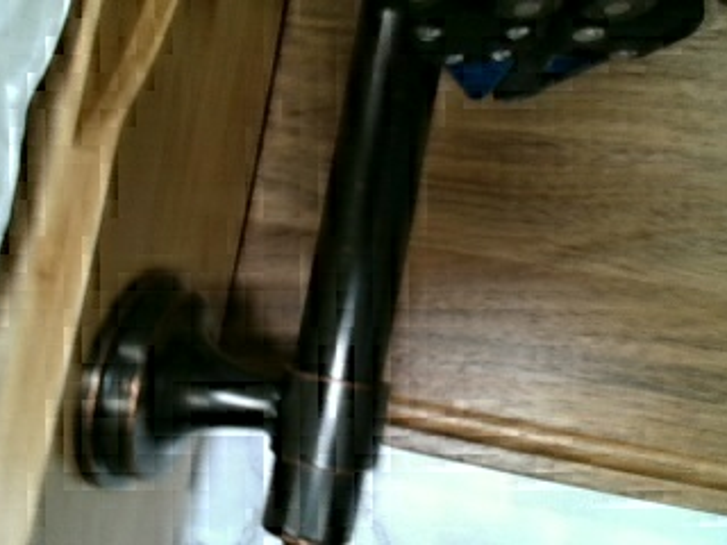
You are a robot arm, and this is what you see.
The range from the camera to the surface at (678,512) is 21.9 centimetres.
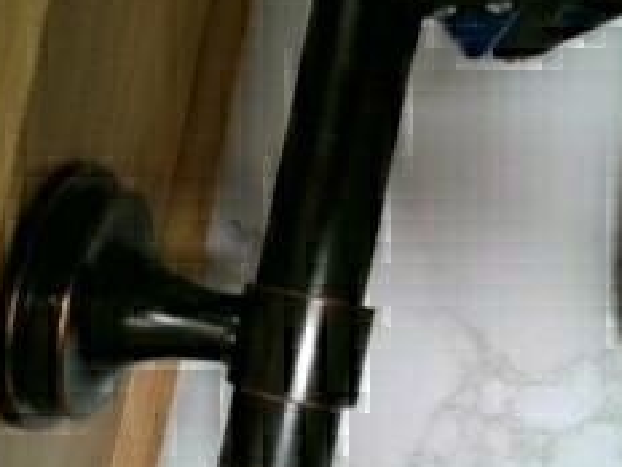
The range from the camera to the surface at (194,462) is 23.4 centimetres.
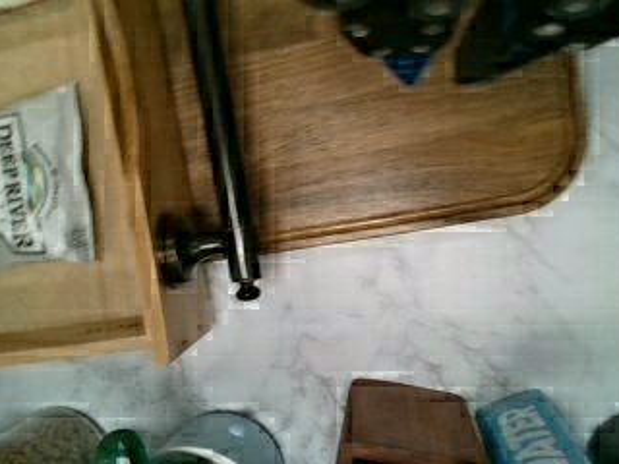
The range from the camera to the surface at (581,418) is 43.7 centimetres.
